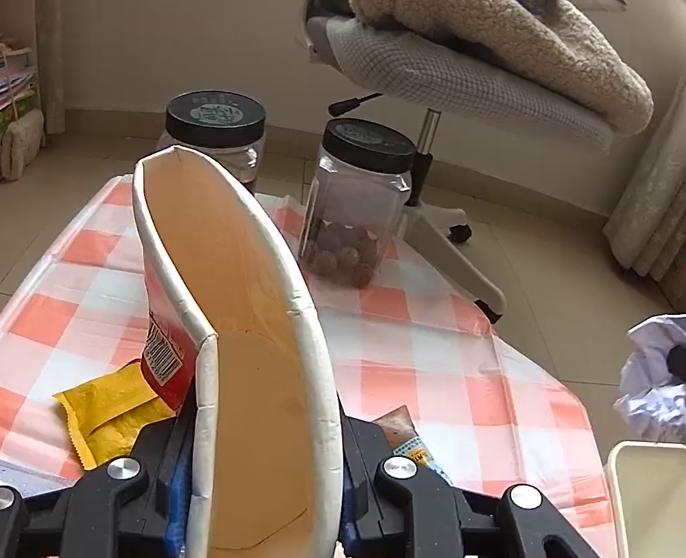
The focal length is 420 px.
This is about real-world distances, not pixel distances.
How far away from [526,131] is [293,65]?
83.9 centimetres

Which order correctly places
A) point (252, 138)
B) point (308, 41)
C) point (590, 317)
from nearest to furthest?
point (252, 138) → point (308, 41) → point (590, 317)

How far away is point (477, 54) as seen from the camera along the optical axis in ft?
1.62

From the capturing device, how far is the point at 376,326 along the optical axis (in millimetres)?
429

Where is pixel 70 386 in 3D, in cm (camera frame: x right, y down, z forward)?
(-22.0, 9.0, 28.5)

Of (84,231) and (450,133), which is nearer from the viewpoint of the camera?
(84,231)

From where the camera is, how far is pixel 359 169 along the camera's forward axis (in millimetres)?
383

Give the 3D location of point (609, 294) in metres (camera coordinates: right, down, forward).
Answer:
(0.898, 0.044, 1.200)

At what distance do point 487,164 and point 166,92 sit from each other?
1.07 m

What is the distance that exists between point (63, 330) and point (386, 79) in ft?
1.42

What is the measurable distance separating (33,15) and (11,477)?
1250mm

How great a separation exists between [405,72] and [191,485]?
18.00 inches

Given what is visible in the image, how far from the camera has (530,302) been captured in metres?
1.03

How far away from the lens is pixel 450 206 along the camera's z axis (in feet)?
4.29

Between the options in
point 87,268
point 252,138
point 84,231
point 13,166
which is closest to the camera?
point 252,138

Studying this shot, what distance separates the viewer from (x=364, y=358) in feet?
1.30

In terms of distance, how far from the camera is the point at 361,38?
453 millimetres

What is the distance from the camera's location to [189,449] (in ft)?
0.26

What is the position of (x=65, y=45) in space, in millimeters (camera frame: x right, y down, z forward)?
(-807, -738, 935)

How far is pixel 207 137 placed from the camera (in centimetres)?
33.0

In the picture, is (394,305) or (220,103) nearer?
(220,103)

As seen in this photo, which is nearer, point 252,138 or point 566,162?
point 252,138

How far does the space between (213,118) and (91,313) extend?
0.22m
